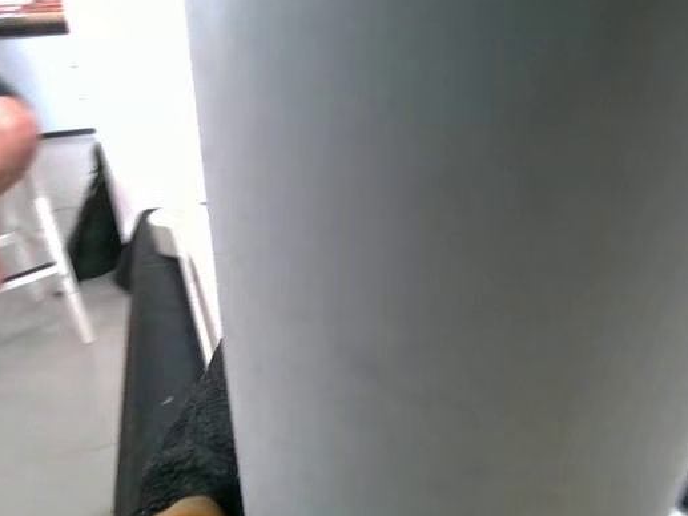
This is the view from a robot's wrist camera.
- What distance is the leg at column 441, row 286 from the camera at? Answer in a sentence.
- The range from the camera to the leg at column 441, row 286 is 0.051 m.
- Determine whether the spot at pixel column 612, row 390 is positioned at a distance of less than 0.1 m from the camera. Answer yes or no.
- yes
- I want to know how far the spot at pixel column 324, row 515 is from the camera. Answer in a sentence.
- The distance between the lens and the spot at pixel column 324, row 515 is 0.064 m.
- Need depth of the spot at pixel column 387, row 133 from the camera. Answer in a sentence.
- Measured from the camera, the spot at pixel column 387, row 133 is 0.049 m away.
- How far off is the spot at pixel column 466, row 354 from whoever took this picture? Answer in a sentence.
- The photo places the spot at pixel column 466, row 354 at a depth of 0.052 m.
